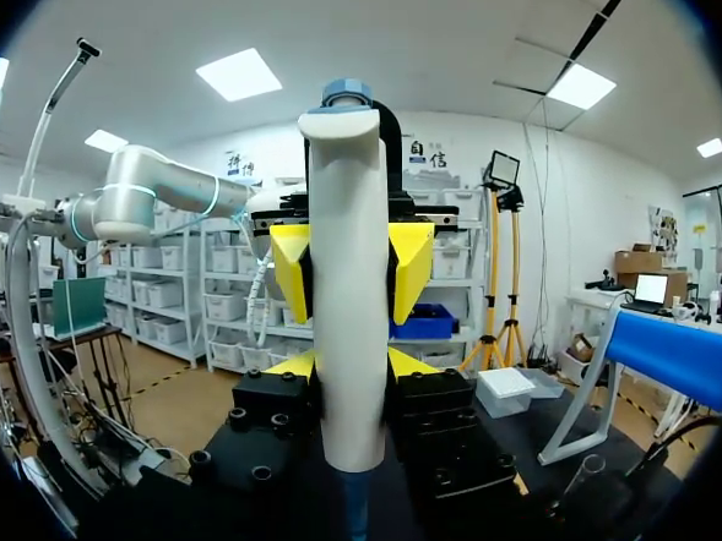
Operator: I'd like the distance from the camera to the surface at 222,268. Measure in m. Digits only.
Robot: 2.051
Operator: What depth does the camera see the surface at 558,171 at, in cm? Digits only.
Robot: 209.1
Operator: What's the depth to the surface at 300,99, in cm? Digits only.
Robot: 205.3
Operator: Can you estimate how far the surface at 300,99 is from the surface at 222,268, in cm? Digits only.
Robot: 175.8
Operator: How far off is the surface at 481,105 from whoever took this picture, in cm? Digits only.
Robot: 198.8
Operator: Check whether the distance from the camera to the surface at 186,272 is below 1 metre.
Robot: Nope
